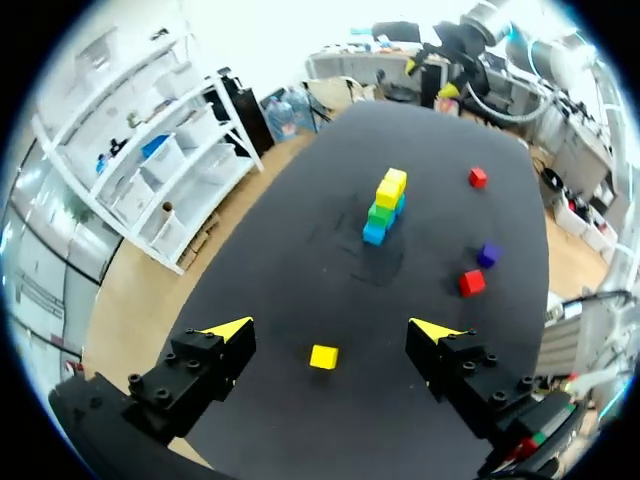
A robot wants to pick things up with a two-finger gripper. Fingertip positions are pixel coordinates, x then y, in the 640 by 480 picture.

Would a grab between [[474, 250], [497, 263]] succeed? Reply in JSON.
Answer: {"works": true}

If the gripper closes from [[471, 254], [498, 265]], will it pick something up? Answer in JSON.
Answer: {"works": true}

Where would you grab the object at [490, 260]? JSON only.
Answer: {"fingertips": [[474, 251], [496, 264]]}

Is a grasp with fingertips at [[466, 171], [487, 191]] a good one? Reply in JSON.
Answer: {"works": true}

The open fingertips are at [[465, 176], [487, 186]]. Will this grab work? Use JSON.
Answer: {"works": true}

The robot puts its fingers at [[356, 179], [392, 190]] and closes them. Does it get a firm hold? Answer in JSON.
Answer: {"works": false, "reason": "finger_hits_object"}

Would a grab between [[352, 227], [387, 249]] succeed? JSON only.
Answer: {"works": false, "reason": "misses"}

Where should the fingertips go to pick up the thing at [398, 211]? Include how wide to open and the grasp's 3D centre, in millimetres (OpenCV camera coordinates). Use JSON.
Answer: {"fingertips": [[372, 189], [408, 211]], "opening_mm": 75, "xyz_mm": [99, -74, 333]}

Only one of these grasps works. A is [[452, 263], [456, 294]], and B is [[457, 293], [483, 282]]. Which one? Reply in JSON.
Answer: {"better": "B", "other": "slips"}

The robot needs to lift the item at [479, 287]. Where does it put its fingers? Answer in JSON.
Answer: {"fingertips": [[460, 271], [475, 302]]}

